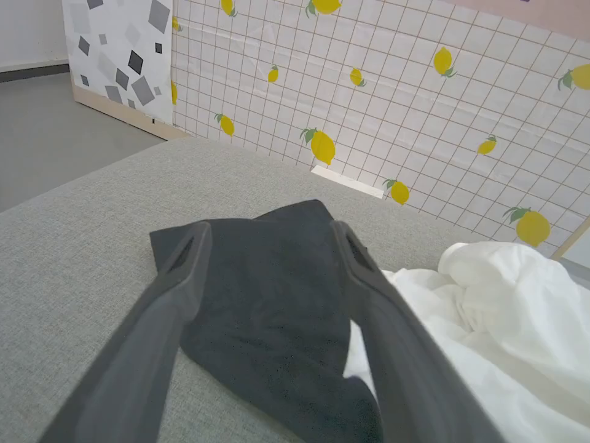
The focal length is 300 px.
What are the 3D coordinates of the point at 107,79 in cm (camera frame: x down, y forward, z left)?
(-56.8, 108.9, 74.4)

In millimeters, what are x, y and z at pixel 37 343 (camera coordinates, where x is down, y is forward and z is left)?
(75, 164, 156)

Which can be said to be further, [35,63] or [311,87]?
[35,63]

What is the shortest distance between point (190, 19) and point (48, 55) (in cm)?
109.6

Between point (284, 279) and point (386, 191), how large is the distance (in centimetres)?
76.4

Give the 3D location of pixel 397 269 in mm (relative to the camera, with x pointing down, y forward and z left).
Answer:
(44, 293, -94)

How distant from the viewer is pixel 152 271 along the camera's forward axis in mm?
225

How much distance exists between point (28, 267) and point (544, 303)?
0.371 meters

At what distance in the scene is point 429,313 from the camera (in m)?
0.252

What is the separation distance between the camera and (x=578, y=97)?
68.9 cm

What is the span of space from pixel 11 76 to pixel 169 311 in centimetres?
194.9

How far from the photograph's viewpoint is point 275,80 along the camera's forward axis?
0.887 m

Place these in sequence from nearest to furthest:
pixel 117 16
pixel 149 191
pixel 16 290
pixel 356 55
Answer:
pixel 16 290 < pixel 149 191 < pixel 356 55 < pixel 117 16

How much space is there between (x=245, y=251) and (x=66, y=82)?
71.97 inches

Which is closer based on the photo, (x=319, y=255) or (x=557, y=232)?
(x=319, y=255)

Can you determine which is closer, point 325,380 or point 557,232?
point 325,380

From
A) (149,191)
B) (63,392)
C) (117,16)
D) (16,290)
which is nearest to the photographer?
(63,392)

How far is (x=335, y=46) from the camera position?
0.793 metres

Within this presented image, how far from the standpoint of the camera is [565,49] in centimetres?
65.7

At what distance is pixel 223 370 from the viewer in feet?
0.590

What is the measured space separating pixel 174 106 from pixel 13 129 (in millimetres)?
627

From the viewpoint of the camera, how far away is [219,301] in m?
0.216

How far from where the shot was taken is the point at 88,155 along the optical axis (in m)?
0.964
